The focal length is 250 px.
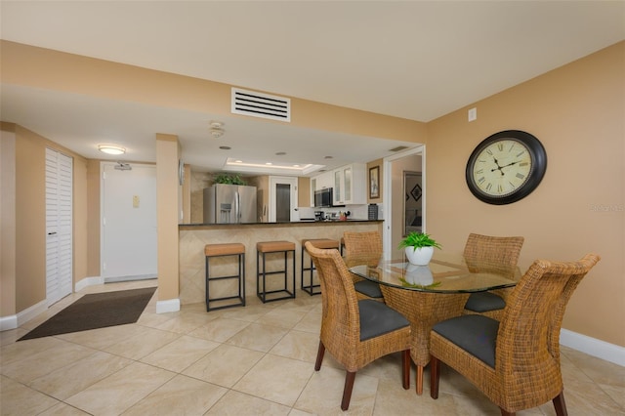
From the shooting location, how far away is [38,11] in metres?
1.61

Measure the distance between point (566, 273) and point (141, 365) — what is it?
2707 mm

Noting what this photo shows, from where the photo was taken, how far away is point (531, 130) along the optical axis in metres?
2.44

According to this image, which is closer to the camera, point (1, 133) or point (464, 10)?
point (464, 10)

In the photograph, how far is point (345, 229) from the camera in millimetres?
4176

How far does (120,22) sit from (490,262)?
11.2ft

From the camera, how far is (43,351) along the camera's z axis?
215 cm

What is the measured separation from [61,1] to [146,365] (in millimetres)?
2504

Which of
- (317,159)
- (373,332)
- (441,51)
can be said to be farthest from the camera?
(317,159)

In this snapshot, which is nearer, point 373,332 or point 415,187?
point 373,332

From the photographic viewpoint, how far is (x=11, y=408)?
1.52 m

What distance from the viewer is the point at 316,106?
293cm

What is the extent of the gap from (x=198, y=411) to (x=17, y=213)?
286 centimetres

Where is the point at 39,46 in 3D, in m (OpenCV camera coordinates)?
(-2.09, -1.24, 1.95)

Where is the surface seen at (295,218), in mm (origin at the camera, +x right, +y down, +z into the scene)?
(-443, 266, 6586)

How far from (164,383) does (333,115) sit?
2.92 meters

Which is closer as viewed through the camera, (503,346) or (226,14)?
(503,346)

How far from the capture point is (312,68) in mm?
2262

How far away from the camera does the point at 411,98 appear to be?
286 centimetres

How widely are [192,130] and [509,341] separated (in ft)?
10.7

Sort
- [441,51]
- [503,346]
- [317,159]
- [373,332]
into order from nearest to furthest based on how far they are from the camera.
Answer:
[503,346] < [373,332] < [441,51] < [317,159]

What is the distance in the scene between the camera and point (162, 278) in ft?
9.59

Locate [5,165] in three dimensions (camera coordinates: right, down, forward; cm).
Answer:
(-304, -42, 251)
